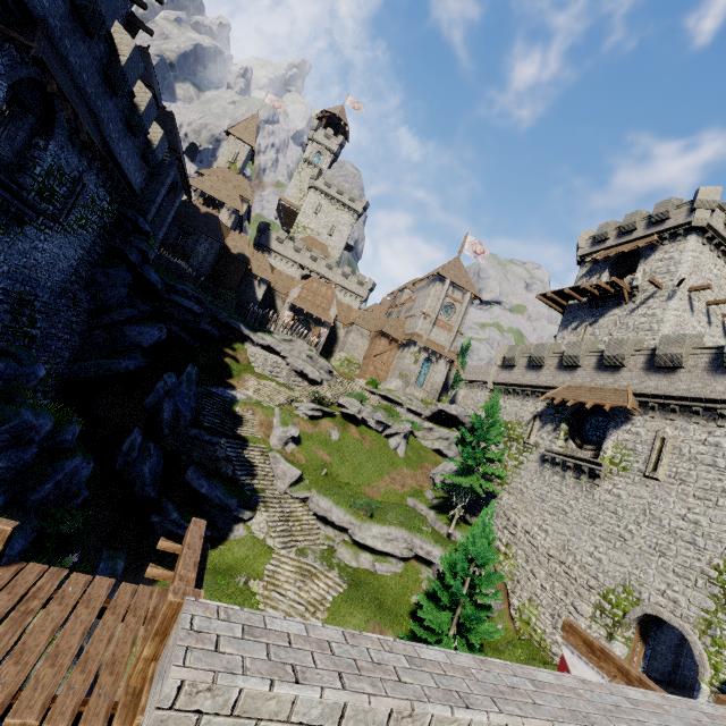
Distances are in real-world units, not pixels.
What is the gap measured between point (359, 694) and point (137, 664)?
213cm

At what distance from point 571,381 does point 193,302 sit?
28.7 metres

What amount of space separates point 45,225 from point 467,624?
24.9 meters

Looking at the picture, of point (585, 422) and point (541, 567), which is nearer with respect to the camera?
point (541, 567)

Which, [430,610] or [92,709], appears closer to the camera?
[92,709]

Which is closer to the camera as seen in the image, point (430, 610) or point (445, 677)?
point (445, 677)

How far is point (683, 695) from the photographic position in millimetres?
19438

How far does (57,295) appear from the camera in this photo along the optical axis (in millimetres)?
19016

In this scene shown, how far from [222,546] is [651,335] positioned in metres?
32.8

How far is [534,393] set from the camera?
2795 cm

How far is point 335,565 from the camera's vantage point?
20.8m

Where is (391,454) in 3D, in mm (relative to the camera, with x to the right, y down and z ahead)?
(2675, 8443, 33562)

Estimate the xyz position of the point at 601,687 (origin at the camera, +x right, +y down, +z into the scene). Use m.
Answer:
(3.44, 4.69, 5.23)

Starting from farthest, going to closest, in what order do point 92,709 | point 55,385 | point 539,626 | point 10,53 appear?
point 55,385 > point 539,626 > point 10,53 > point 92,709

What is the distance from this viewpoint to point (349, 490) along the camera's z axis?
2716 centimetres

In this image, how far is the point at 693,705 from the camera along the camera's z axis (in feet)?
19.5

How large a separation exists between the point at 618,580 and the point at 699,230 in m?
26.4

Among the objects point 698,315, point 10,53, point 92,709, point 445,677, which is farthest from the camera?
point 698,315

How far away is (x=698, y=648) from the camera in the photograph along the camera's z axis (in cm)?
1462

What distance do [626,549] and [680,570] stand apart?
2290 mm

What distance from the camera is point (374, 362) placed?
45.8m

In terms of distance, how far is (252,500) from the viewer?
2183cm

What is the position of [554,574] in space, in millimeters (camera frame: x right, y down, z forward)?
(10860, 12021, 20625)
